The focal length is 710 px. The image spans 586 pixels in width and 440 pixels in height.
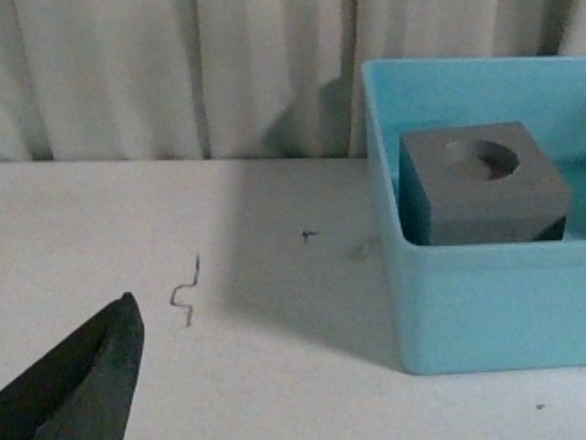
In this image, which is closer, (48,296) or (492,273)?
(492,273)

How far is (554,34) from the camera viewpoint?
1.862 feet

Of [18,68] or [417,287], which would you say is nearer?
[417,287]

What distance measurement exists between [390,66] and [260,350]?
0.232 meters

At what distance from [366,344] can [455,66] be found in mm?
219

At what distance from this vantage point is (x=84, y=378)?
8.6cm

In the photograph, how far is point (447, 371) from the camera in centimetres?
42.2

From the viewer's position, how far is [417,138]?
0.475 metres

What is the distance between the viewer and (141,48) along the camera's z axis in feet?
1.828

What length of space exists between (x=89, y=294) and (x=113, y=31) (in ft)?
0.658

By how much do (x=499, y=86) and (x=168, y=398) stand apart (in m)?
0.333

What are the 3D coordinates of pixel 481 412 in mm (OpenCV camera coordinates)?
(107, 109, 405)

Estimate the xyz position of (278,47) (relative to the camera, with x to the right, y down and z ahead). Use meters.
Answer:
(-0.011, -0.136, 0.552)

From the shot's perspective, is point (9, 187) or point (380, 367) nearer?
point (380, 367)

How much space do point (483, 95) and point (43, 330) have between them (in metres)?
0.359

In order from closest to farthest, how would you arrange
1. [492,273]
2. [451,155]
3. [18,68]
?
[492,273]
[451,155]
[18,68]

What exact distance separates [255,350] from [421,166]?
6.07 inches

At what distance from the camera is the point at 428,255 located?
0.364 m

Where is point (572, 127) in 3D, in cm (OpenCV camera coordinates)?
(23.2, -7.6, 56.8)

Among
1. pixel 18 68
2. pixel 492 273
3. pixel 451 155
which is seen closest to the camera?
pixel 492 273

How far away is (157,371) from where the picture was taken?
43.9 cm

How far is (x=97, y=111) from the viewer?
0.592 m

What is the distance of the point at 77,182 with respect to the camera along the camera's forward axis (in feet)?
2.002
